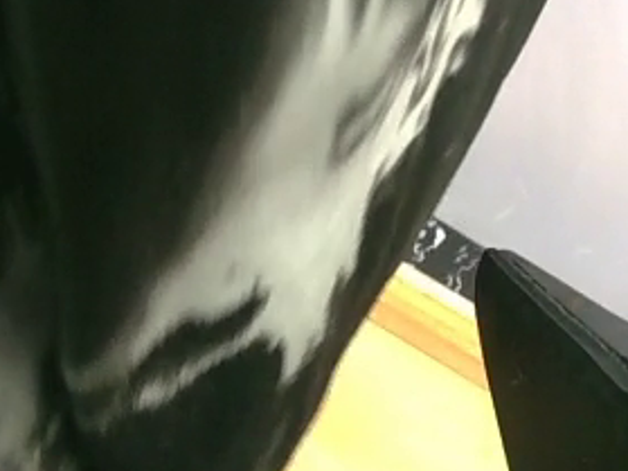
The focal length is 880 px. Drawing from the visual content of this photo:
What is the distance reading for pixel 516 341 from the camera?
0.419 feet

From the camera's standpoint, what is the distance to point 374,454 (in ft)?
1.771

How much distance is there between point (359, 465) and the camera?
0.529 m

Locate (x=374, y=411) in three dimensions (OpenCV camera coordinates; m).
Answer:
(0.037, 0.109, 0.564)

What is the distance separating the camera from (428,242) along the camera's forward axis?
0.736 metres

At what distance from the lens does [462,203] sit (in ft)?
2.472

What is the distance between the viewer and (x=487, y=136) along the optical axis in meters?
0.713

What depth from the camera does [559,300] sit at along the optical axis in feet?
0.384

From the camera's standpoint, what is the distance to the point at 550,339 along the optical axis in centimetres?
11.1

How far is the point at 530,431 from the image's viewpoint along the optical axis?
12.1 centimetres

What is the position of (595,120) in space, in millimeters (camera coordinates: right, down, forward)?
(215, -89, 675)
